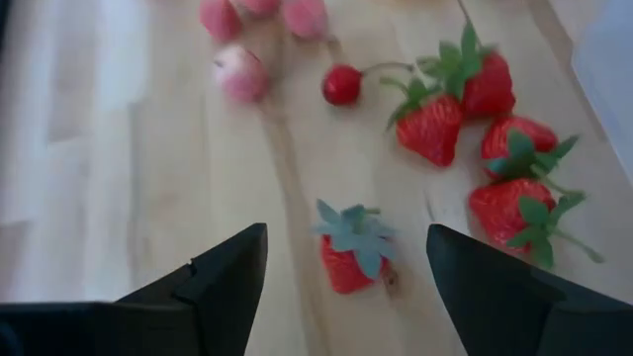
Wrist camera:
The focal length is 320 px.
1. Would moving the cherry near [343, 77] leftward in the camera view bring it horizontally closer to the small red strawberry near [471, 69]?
no
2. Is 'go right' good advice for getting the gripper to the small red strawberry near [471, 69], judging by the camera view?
yes
